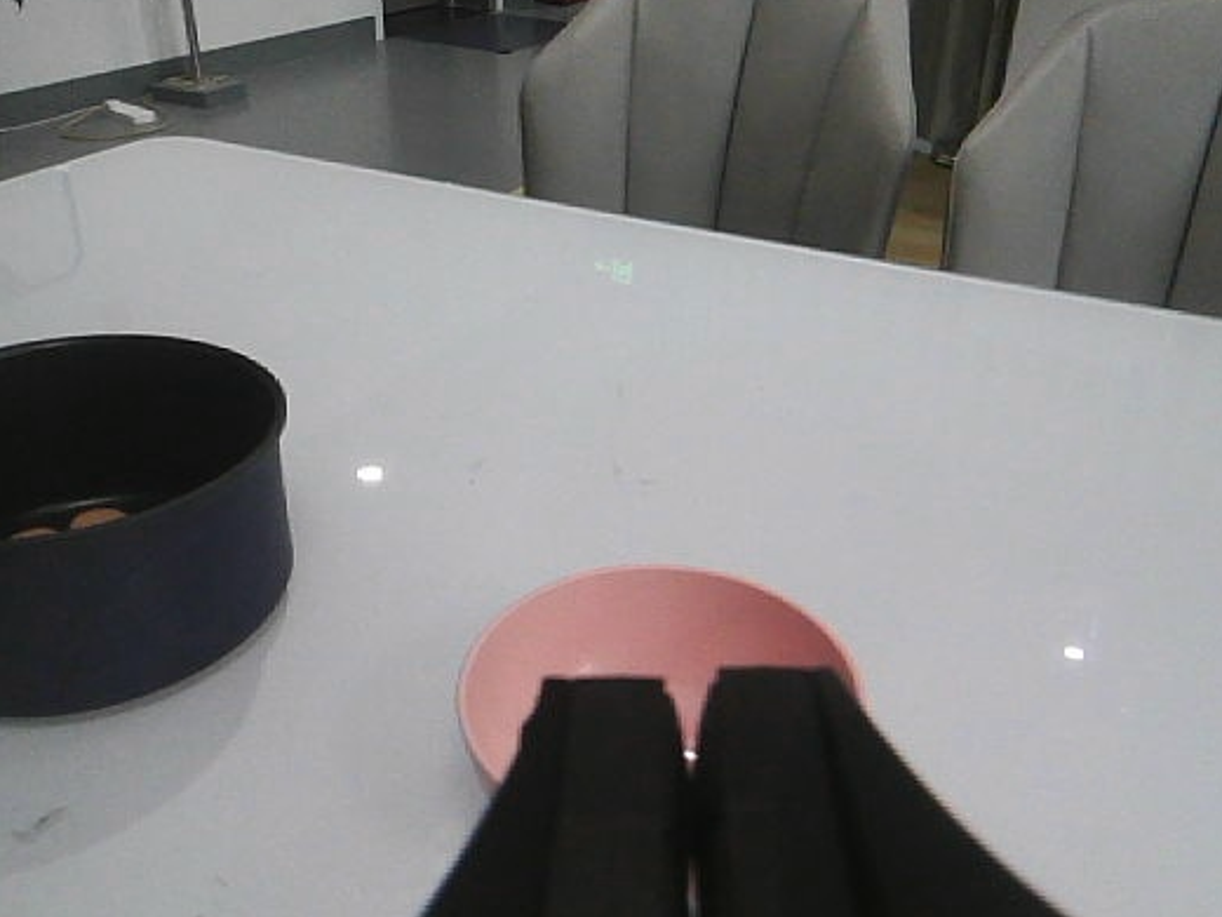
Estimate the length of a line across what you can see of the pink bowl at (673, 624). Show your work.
Real span ≈ 13.1 cm
Opposite edges: (460, 690), (829, 633)
Apparent span = √((829 − 460)² + (690 − 633)²) = 373 px
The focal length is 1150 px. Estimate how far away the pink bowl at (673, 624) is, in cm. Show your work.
Distance = focal length × real span ÷ apparent span = 1150 × 13.1 ÷ 373 = 40.4 cm
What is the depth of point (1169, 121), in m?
1.18
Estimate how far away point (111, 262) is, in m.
0.84
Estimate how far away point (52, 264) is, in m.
0.83
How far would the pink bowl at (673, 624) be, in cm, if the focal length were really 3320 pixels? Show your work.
Distance = focal length × real span ÷ apparent span = 3320 × 13.1 ÷ 373 = 116.6 cm
